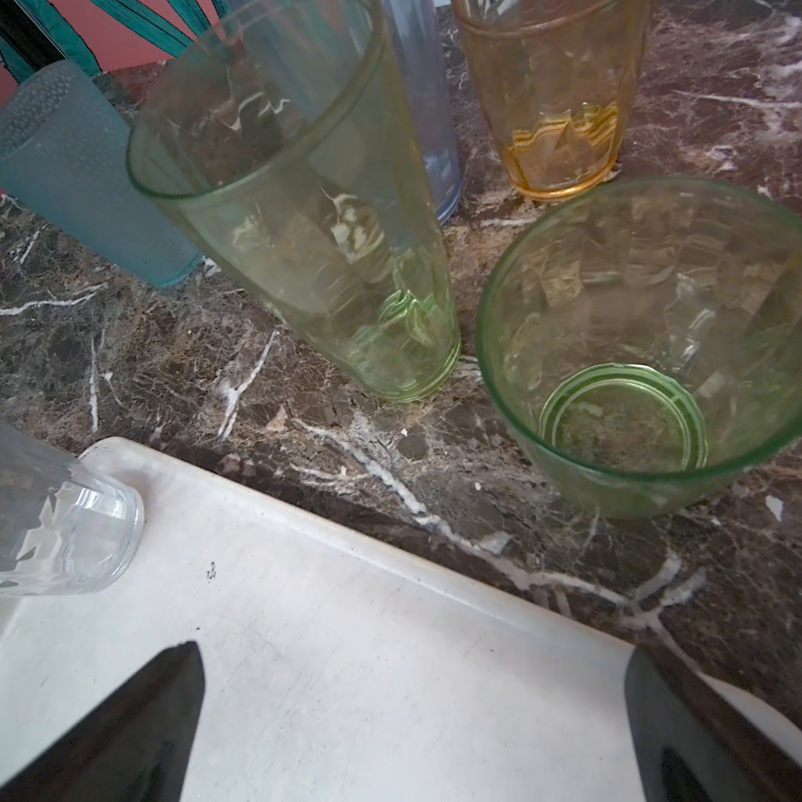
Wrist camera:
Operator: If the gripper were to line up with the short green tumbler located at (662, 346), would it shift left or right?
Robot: Looks like right.
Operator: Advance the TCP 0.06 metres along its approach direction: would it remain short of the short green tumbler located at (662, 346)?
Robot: yes
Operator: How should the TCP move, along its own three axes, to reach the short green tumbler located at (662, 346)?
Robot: Go 0.098 metres right, 0.031 metres up and 0.107 metres forward.
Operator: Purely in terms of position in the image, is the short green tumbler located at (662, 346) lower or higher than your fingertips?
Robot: In the image, the short green tumbler located at (662, 346) appears higher than the fingertips.
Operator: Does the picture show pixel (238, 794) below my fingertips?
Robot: Yes.
